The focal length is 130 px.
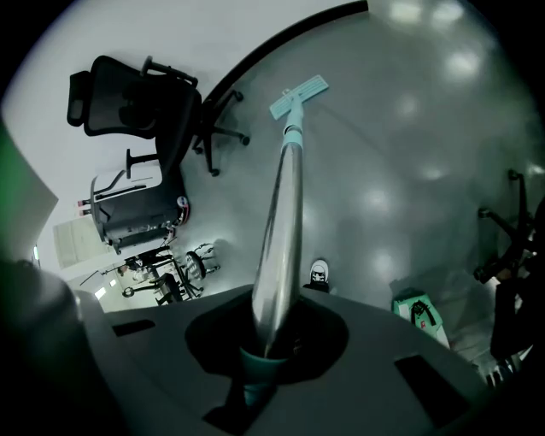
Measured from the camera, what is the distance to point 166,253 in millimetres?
2120

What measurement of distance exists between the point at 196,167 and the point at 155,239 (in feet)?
5.560

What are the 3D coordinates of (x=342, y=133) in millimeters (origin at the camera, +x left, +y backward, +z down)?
(-367, -556, -440)

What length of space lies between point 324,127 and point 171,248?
120.14 inches

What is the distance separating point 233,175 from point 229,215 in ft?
1.119

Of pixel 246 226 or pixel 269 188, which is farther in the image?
pixel 246 226

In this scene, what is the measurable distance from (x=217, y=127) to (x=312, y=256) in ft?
3.702

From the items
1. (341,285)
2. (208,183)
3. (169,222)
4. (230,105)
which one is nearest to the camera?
(341,285)

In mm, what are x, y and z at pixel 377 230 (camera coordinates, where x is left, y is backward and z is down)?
(-548, -567, 64)

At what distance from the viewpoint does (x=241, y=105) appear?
2.649 feet

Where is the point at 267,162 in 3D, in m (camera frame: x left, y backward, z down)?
(0.031, -0.804, -0.359)

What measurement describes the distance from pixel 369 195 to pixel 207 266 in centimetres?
178.5

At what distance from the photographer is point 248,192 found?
0.933 m

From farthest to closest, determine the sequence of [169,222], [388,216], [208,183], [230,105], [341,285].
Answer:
1. [169,222]
2. [208,183]
3. [230,105]
4. [341,285]
5. [388,216]

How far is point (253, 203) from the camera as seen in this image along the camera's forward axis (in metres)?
0.926

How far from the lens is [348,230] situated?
0.644m

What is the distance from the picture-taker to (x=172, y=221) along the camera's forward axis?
4.593 feet

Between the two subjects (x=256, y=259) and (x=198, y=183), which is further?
(x=198, y=183)

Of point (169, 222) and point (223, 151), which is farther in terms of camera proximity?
point (169, 222)

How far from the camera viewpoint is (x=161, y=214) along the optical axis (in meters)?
1.189

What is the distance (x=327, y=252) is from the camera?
28.54 inches

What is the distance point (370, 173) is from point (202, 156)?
1389 millimetres

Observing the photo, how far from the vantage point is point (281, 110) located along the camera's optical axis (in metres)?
0.676
